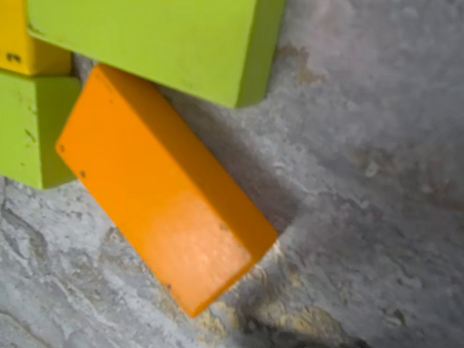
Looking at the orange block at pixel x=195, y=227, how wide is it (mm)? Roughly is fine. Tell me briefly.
29 mm, roughly.

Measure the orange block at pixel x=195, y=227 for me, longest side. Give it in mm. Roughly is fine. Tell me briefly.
56 mm.

